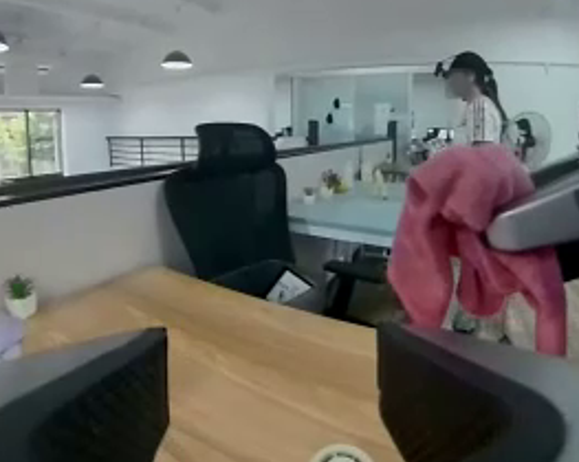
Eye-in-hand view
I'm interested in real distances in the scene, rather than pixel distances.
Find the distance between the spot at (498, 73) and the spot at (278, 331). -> ~529.6 cm
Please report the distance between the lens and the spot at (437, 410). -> ~6.9 cm
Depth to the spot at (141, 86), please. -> ~574.8 cm
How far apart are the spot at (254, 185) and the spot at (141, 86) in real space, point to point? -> ~594.7 cm
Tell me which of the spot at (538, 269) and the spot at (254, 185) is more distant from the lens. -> The spot at (254, 185)
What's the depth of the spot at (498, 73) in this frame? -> ~411.4 cm
